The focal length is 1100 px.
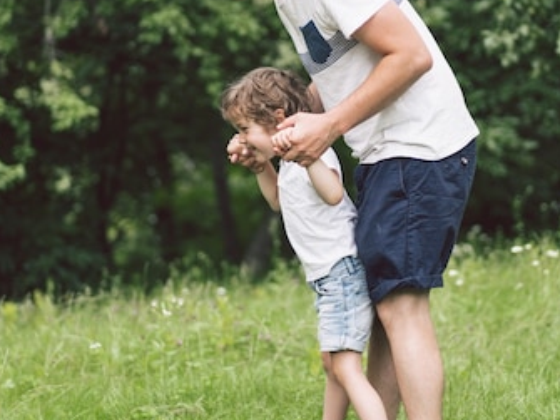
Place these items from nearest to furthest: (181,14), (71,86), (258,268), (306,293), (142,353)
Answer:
1. (142,353)
2. (306,293)
3. (181,14)
4. (71,86)
5. (258,268)

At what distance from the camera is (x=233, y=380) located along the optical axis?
4340 millimetres

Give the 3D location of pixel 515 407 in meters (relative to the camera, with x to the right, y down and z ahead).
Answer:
(0.80, 0.67, 3.74)

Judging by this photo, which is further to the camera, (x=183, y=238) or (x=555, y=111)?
(x=183, y=238)

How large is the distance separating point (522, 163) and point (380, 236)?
8.45 m

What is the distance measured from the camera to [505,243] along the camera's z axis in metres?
8.52

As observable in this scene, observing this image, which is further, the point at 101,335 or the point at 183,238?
the point at 183,238

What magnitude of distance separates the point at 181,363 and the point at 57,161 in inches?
330

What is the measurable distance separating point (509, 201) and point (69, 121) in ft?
18.6

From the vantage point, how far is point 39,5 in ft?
34.6

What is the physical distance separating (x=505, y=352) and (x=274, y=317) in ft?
4.34

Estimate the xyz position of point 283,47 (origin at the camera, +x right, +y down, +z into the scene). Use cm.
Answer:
(3, -140, 942)

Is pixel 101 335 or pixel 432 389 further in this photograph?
pixel 101 335

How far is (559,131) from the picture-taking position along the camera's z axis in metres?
10.3

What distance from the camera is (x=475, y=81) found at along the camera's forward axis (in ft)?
33.8

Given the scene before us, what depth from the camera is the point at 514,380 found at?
4.09 m

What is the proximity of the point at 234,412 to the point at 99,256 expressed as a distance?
8.27 m

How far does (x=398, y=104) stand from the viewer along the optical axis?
3077 mm

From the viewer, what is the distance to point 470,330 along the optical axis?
16.6 feet

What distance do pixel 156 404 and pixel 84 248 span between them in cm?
836

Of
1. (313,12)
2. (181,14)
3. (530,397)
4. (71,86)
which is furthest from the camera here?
(71,86)

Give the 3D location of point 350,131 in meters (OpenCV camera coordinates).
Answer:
(0.20, -0.23, 3.14)

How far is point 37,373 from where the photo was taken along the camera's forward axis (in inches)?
184
